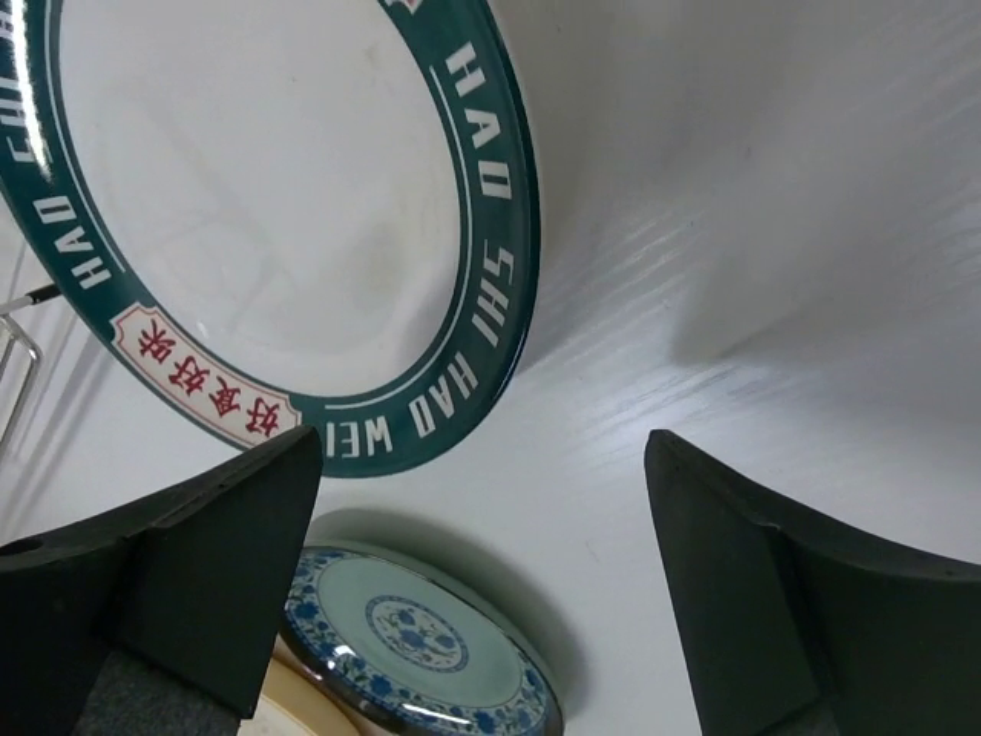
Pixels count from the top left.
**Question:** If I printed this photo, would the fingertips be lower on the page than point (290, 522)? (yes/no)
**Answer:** No.

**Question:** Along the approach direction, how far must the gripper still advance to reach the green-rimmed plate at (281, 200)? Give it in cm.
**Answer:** About 6.5 cm.

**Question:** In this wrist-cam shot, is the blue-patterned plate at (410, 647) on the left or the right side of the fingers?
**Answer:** Left!

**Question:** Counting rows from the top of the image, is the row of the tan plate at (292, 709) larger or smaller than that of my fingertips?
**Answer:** The row number is larger for the tan plate at (292, 709).

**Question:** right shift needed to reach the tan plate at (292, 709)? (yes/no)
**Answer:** No

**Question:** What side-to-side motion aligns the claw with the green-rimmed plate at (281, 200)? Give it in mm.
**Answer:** Close to 59 mm to the left.

